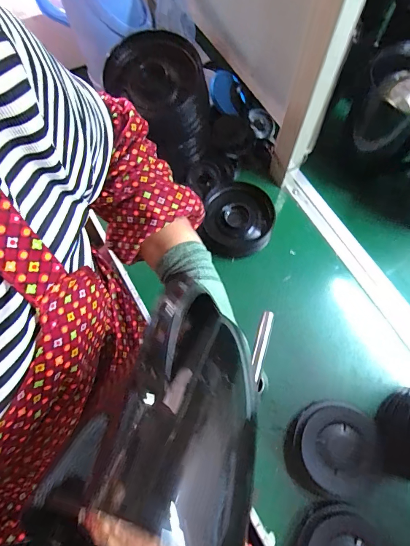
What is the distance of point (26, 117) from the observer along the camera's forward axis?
21.4 centimetres

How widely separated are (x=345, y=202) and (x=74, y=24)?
0.570m

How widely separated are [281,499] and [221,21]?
0.792 meters

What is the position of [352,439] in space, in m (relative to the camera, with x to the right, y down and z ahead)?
(0.204, 0.231, 0.465)

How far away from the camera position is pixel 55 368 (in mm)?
271

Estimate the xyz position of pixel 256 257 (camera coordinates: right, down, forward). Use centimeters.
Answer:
(8.9, -2.7, 58.2)

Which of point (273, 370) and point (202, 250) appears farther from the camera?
point (273, 370)

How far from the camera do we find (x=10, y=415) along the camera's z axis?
0.813ft

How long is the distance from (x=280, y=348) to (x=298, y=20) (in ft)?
1.535

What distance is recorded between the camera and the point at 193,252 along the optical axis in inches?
14.72

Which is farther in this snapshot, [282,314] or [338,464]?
[282,314]

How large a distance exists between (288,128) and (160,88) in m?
0.216

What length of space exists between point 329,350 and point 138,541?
396 mm

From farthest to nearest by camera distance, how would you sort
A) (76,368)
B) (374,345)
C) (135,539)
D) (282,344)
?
(374,345)
(282,344)
(76,368)
(135,539)

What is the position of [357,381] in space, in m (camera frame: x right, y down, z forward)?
(0.231, 0.164, 0.511)

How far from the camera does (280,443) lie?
0.486 m

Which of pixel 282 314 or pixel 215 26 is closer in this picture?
pixel 282 314

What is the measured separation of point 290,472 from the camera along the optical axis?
46.9 centimetres

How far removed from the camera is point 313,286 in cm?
55.9

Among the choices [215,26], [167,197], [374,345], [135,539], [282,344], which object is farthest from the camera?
[374,345]

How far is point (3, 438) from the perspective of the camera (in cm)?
25.6

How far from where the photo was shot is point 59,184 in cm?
25.9

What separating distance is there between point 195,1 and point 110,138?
17.81 inches
